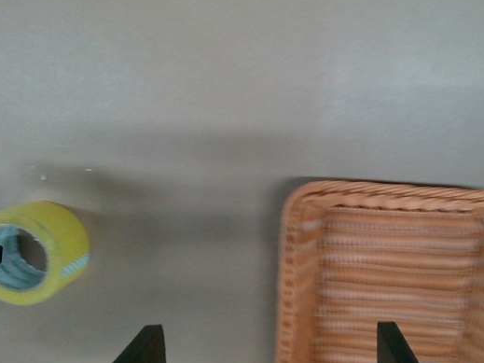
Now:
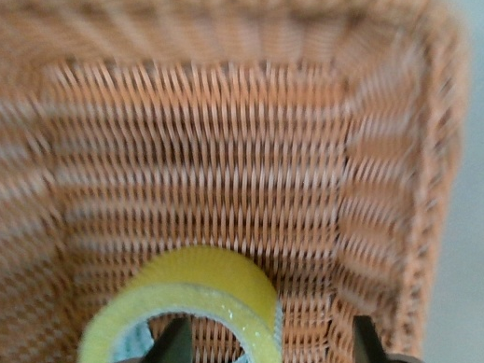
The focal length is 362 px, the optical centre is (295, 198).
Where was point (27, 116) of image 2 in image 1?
[317, 233]
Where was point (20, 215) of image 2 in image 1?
[308, 282]
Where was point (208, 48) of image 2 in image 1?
[416, 208]
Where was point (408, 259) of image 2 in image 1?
out of view
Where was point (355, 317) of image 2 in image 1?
on the gripper
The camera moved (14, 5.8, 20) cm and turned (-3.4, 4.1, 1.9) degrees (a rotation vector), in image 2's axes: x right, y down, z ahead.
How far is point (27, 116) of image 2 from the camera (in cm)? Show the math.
Match in image 1: (317, 233)
Lens distortion: small
Corrected for the turn = (317, 233) rotated by (3.4, -4.1, -1.9) degrees = (292, 211)
Disparity in x = 292 - 27 = 265 px
Pixels from centre = 292 - 295 = -3 px
Depth = (focal length * move right - pixels from centre * move ahead) / disparity = (362 * 14 - (-3) * 20) / 265 = (5068 - (-60)) / 265 = 5128 / 265 = 19.4 cm
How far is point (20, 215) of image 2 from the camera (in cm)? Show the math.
Match in image 1: (308, 282)
Lens distortion: small
Corrected for the turn = (308, 282) rotated by (3.4, -4.1, -1.9) degrees = (284, 260)
Disparity in x = 284 - 20 = 264 px
Pixels from centre = 284 - 295 = -11 px
Depth = (focal length * move right - pixels from centre * move ahead) / disparity = (362 * 14 - (-11) * 20) / 264 = (5068 - (-220)) / 264 = 5288 / 264 = 20.0 cm
